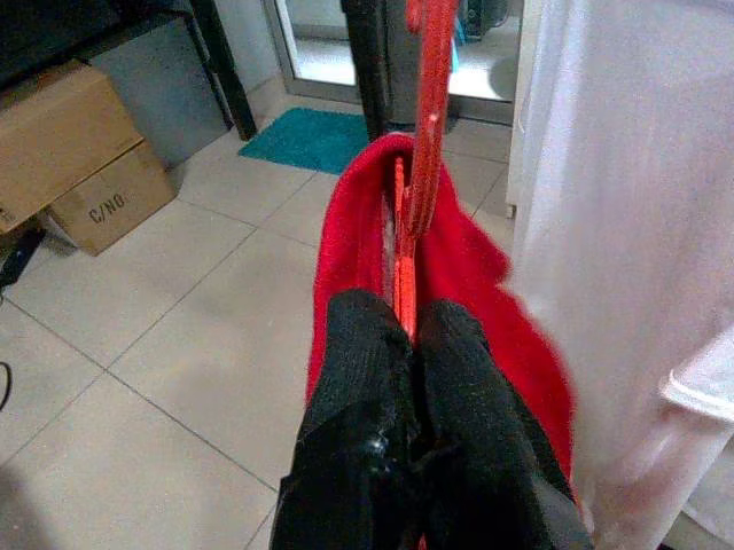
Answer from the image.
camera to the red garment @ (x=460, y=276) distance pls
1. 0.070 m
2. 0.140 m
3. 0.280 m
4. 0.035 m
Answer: 2.
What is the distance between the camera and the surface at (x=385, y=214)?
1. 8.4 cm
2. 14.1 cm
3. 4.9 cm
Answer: 2.
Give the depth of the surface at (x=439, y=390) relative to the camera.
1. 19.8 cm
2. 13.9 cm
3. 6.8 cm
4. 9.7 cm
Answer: 3.
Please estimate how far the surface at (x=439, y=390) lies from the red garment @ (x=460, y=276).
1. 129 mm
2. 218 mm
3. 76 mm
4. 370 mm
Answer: 3.
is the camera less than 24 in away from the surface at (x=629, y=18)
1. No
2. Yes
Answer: 2.
